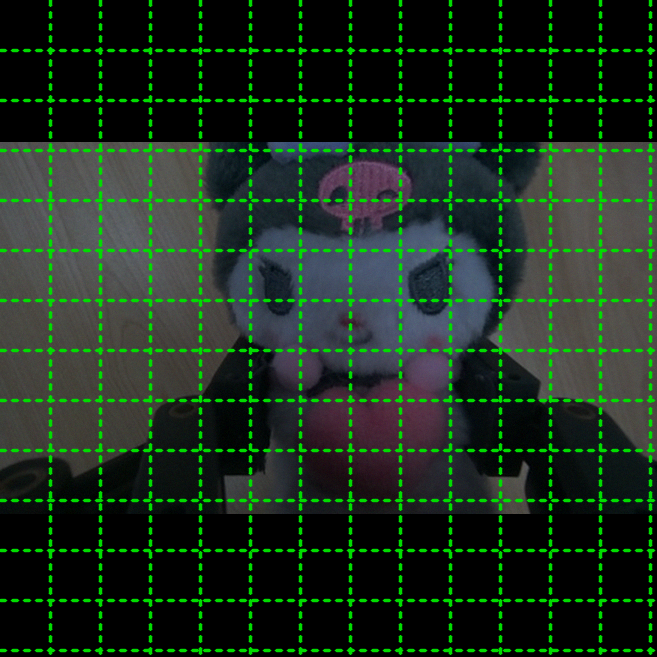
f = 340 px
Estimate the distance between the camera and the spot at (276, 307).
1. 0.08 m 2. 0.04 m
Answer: 1
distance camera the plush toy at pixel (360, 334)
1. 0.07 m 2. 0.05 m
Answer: 1
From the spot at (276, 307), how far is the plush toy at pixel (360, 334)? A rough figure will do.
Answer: 0.02 m
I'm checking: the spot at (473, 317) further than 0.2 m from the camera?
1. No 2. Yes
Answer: 1
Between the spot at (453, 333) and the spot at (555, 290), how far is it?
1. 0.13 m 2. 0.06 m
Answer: 1
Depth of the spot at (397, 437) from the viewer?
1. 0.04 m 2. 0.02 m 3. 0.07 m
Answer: 3
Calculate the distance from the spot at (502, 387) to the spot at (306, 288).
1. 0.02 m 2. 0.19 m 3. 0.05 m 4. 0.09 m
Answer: 3
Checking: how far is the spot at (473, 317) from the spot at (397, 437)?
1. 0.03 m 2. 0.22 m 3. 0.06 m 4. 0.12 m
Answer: 1
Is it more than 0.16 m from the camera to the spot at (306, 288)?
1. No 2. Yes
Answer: 1
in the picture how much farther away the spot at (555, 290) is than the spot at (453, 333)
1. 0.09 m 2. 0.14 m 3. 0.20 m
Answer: 1
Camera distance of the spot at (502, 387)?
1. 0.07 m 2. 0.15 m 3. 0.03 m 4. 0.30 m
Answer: 1
